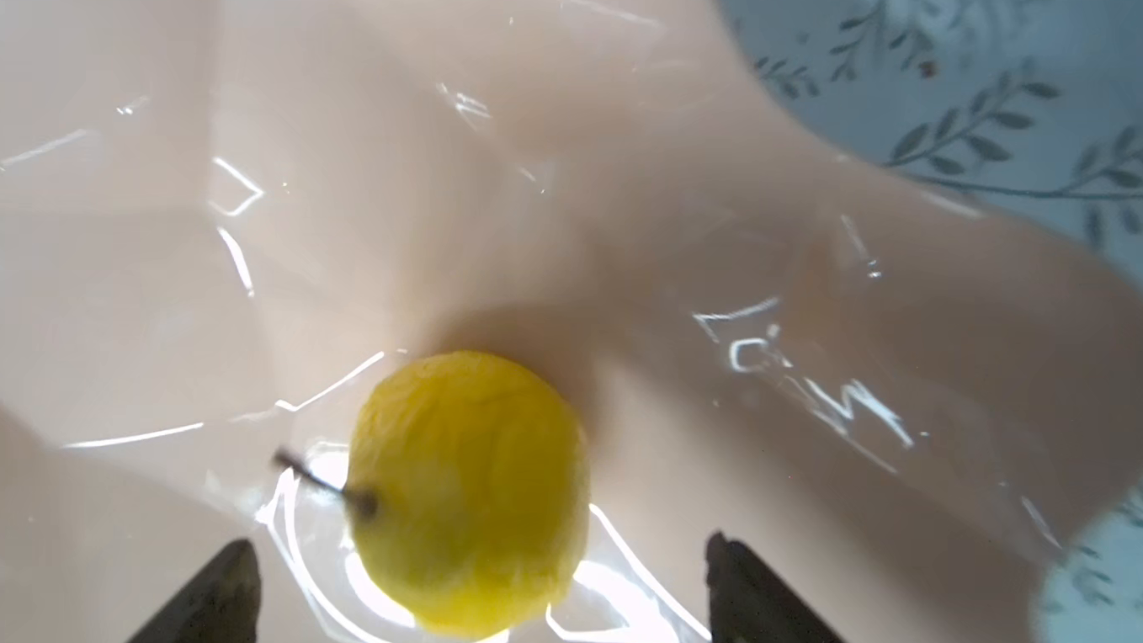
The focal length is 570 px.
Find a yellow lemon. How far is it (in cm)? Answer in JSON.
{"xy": [469, 491], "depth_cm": 10.4}
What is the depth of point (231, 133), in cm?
11.8
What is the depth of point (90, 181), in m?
0.117
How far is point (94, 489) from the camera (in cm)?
13.9
